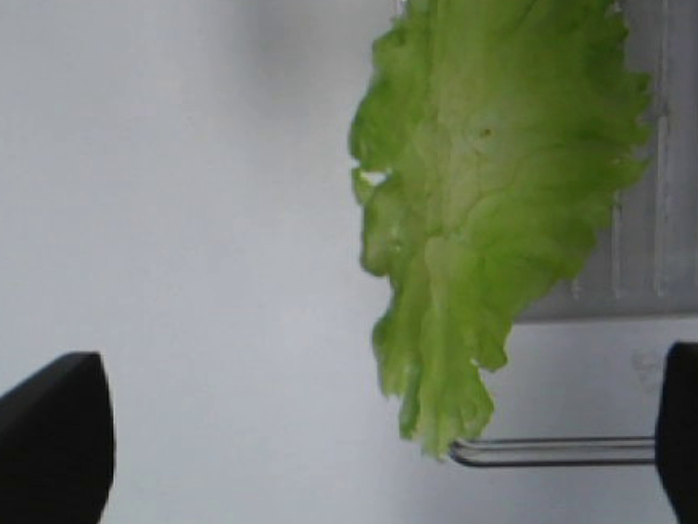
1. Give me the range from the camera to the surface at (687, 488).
about 11.3 cm
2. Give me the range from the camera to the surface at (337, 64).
about 20.4 cm
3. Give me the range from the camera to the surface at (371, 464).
about 25.7 cm
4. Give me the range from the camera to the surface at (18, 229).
about 23.8 cm
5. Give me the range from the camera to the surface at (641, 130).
about 19.5 cm
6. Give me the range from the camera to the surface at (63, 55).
about 21.4 cm
